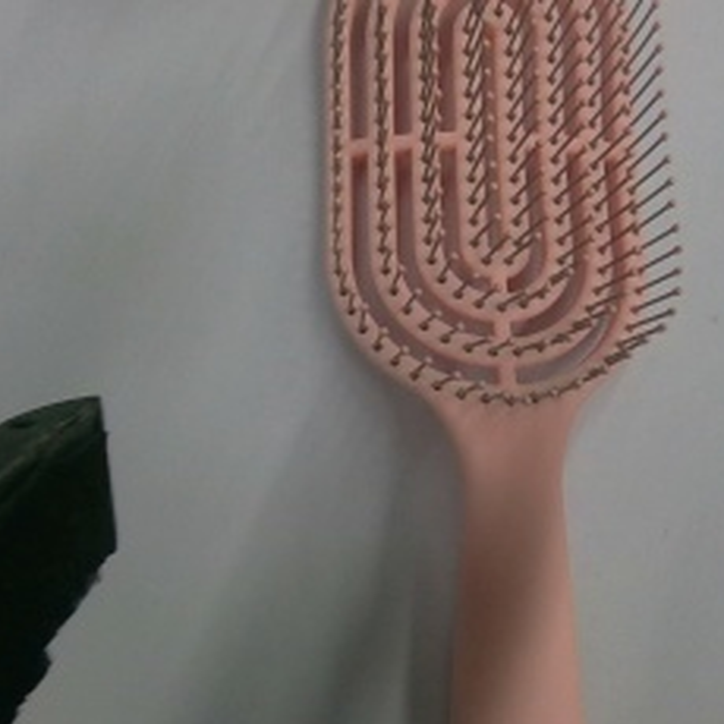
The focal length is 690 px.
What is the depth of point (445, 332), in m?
0.14
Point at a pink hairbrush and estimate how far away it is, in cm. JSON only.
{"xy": [502, 243], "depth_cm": 14.0}
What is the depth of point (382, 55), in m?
0.15
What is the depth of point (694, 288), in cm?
16.5
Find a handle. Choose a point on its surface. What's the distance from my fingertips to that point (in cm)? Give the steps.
Where the fingertips would meet: pixel (436, 423), depth ≈ 11.4 cm
Handle: pixel (517, 716), depth ≈ 12.7 cm
Ahead = object depth − fingertip depth = 12.7 − 11.4 = 1.3 cm
Right of the fingertips ≈ 1.7 cm
Down from the fingertips ≈ 5.6 cm
Distance = √(ahead² + right² + down²) = √(1.3² + 1.7² + 5.6²) = 6.0 cm
